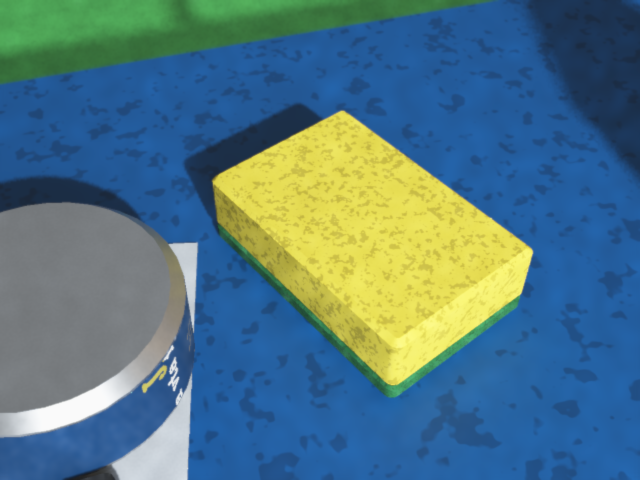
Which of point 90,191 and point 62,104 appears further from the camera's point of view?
point 62,104

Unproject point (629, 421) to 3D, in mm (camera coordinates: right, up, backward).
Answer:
(94, -55, -256)

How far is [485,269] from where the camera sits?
259mm

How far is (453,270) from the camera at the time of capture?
0.26 metres

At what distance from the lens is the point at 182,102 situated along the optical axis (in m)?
0.36

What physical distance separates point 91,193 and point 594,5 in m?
0.26

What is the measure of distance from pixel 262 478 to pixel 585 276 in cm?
13.4

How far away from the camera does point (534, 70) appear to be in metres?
0.38

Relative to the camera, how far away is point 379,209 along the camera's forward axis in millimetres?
277

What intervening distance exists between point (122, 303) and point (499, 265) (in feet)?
0.37

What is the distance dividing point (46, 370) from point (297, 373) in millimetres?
79

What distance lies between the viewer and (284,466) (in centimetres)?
24.5

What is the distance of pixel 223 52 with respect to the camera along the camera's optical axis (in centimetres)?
38.8

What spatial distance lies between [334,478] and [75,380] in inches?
3.07

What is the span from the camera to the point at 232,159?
33.7cm

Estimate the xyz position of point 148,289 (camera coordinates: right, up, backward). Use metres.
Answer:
(-0.049, -0.014, -0.243)

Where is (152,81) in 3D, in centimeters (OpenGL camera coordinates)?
(-7.4, 7.0, -37.2)

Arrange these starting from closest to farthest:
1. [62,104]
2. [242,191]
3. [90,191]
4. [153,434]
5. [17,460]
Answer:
[17,460]
[153,434]
[242,191]
[90,191]
[62,104]

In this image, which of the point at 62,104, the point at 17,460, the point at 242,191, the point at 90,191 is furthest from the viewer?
the point at 62,104

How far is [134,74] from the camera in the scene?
0.38 metres

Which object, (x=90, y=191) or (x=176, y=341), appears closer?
(x=176, y=341)

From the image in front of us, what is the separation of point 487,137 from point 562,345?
0.347 feet

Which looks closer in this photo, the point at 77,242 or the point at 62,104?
the point at 77,242
